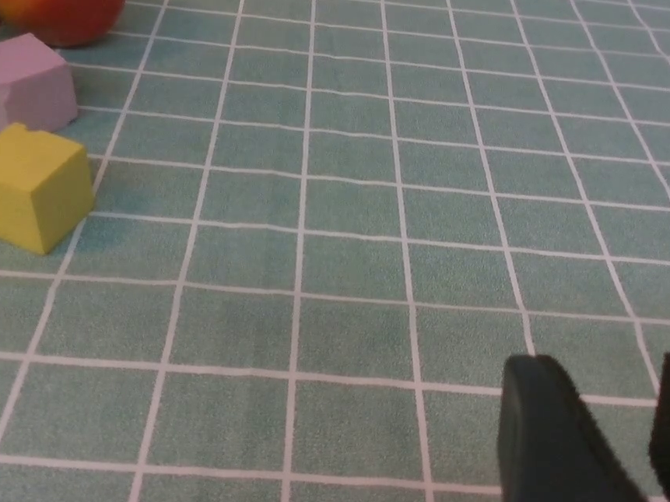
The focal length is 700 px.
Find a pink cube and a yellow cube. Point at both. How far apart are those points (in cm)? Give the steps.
Pink cube: pixel (21, 81), depth ≈ 32.6 cm
Yellow cube: pixel (24, 176), depth ≈ 27.7 cm
Difference in the image plane ≈ 5.3 cm
Depth difference = 32.6 − 27.7 = 4.9 cm
Total distance = √(difference in the image plane² + depth difference²) = √(5.3² + 4.9²) = 7.2 cm
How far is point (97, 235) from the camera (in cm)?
30.7
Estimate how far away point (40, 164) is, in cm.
28.3
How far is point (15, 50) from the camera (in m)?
0.341
